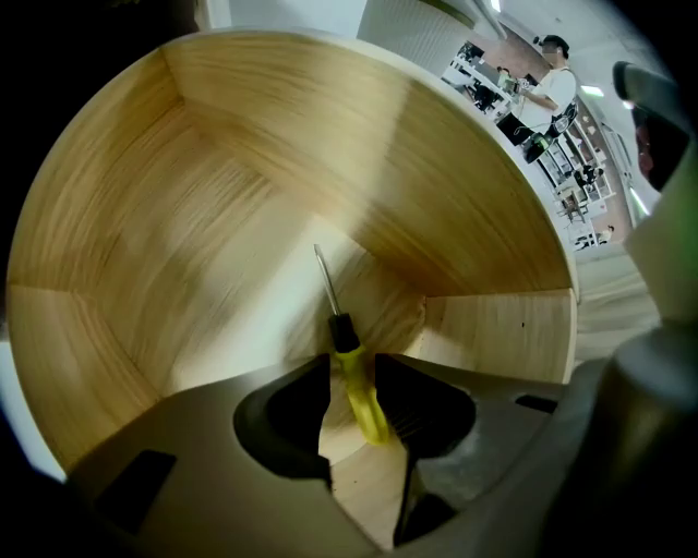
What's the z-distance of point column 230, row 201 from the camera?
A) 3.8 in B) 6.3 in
A
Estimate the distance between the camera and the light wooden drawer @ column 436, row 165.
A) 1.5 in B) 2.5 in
A
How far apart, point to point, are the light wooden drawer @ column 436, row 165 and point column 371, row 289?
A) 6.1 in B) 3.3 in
B
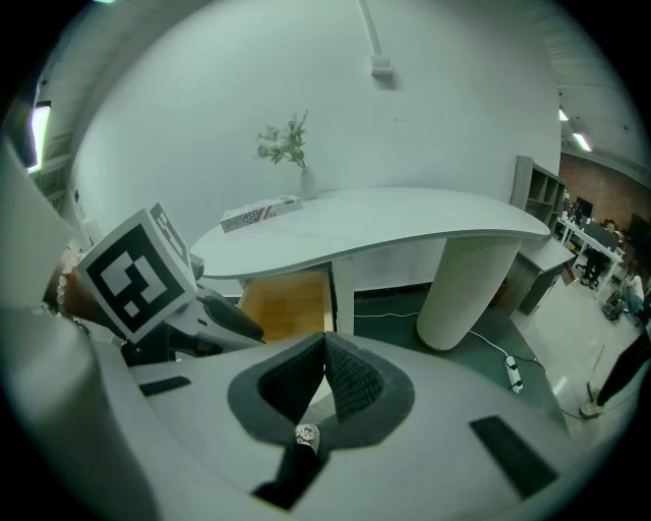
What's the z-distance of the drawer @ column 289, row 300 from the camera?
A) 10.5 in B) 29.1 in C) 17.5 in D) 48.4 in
C
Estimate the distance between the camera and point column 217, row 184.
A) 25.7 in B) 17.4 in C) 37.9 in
A
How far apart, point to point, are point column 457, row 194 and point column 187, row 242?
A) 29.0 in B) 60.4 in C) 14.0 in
B
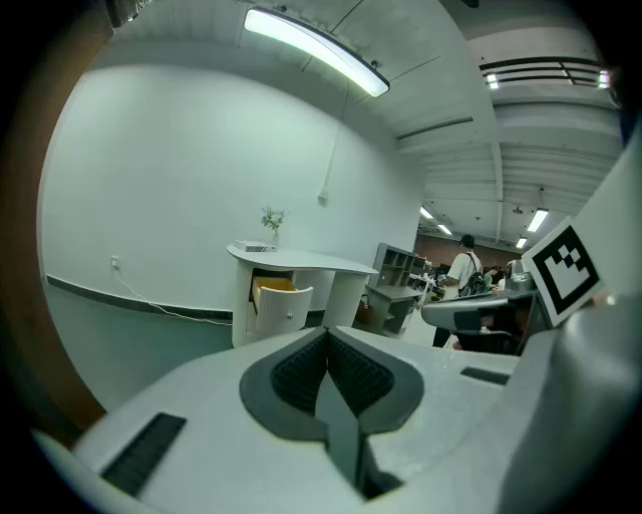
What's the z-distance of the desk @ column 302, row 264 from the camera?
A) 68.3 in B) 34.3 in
B
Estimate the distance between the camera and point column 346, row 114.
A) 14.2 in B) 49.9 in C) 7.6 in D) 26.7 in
B
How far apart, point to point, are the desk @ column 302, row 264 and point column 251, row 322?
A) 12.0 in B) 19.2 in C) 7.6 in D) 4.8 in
B
